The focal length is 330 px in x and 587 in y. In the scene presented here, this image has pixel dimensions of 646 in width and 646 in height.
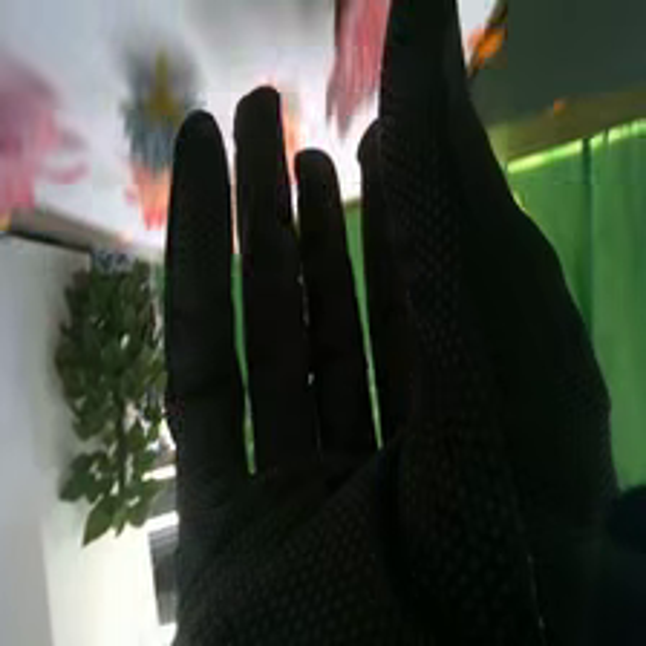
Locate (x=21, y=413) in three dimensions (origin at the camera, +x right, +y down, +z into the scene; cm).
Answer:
(-209.7, 36.1, 222.6)

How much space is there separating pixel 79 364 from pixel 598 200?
3.168 meters

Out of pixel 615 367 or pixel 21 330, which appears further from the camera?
pixel 21 330

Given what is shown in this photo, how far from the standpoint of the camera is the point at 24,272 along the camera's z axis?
91.54 inches

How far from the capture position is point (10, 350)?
7.258 ft

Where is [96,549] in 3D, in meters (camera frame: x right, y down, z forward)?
(-1.777, 0.996, 2.498)

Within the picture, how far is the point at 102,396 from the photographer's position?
2489 mm

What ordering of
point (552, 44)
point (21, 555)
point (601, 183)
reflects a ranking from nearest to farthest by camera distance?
point (552, 44), point (601, 183), point (21, 555)

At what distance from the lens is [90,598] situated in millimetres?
2436

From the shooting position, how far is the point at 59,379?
2424 mm

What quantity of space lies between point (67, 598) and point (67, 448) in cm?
59.6

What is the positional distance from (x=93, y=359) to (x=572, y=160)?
301.3 centimetres

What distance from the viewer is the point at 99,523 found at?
245.1cm

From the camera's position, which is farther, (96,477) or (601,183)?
(96,477)

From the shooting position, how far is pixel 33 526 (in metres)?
2.214

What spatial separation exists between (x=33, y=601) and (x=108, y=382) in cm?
90.2

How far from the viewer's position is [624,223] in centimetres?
114.3
